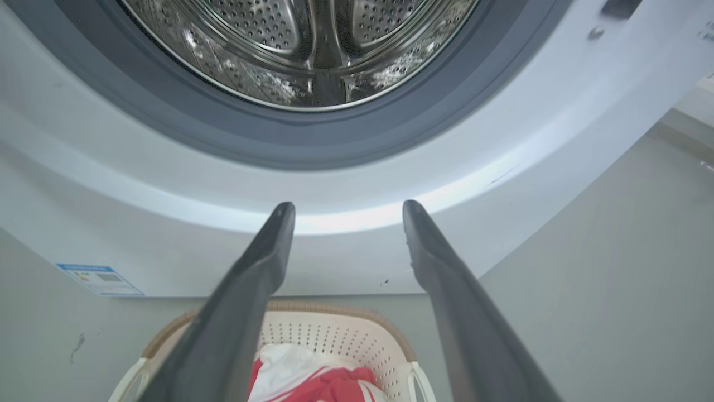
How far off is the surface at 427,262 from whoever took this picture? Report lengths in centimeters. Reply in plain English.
Depth: 8.2 centimetres.
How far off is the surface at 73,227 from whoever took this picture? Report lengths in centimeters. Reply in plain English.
Depth: 29.0 centimetres.
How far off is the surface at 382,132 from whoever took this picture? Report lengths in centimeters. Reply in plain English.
Depth: 24.1 centimetres.
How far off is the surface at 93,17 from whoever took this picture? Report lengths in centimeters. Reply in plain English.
Depth: 16.4 centimetres.
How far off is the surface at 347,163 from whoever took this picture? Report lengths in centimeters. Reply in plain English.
Depth: 26.0 centimetres.
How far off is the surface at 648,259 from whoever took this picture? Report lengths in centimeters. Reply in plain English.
Depth: 64.6 centimetres.
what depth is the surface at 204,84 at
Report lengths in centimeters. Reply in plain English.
Close to 25.0 centimetres.
